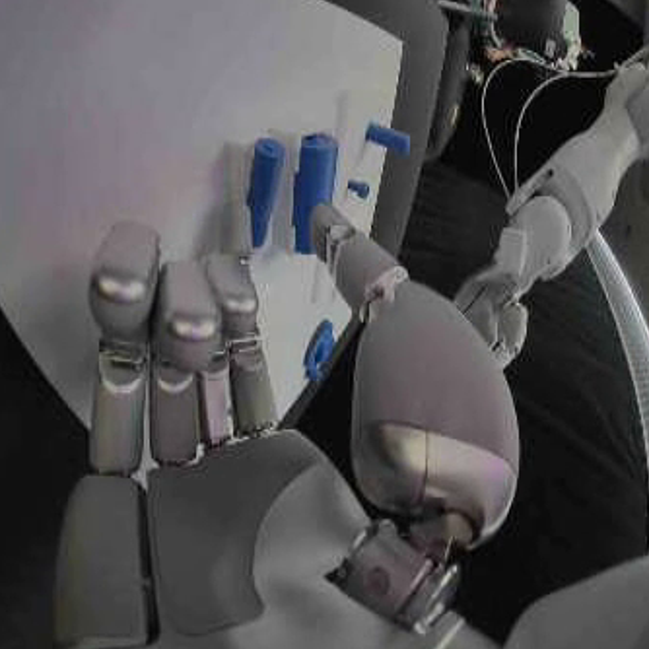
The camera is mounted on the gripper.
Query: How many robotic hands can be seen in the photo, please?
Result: Two robotic hands.
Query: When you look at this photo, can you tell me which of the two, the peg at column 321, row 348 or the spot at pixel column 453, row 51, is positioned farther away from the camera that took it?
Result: I'd go with the spot at pixel column 453, row 51.
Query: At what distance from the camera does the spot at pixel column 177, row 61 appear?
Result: Approximately 6.9 centimeters.
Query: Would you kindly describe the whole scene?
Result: A grey robotic hand with metallic-looking fingers reaches over a pale, flat surface holding several blue pieces of different shapes. Another robotic arm and hand can be seen on the right, with wires near the top and dark material in the background.
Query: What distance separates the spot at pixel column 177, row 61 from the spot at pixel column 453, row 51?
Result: Somewhere around 157.0 centimeters.
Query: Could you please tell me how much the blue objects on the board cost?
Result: Sorry, the photo can't show their price.
